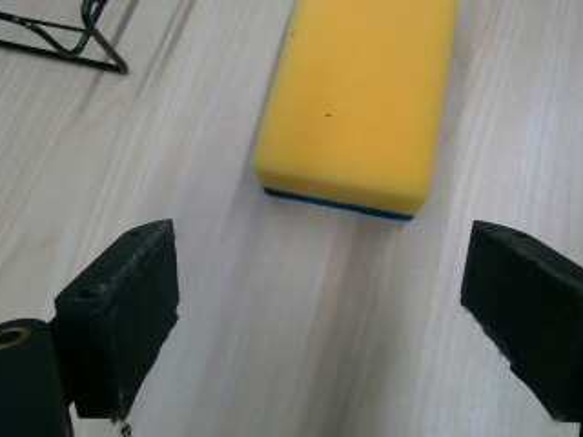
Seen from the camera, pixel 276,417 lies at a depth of 16 cm.
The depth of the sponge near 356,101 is 16 cm.
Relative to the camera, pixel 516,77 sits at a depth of 19 cm.
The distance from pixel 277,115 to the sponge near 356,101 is 3 cm.
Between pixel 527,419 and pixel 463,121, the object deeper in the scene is pixel 463,121.
